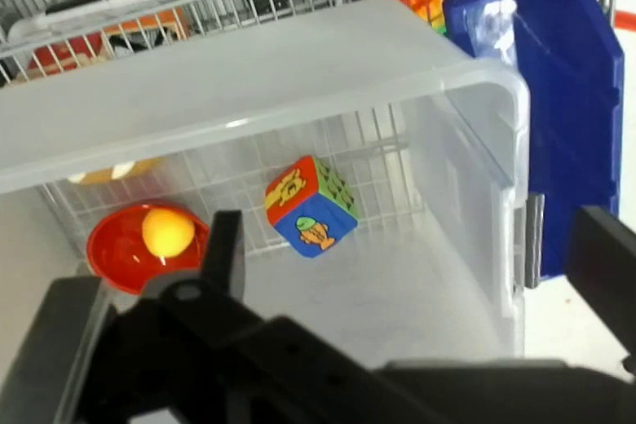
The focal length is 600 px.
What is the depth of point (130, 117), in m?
0.520
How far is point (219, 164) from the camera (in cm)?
73.6
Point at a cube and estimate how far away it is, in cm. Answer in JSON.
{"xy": [311, 205], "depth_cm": 68.3}
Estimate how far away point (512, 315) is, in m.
0.582
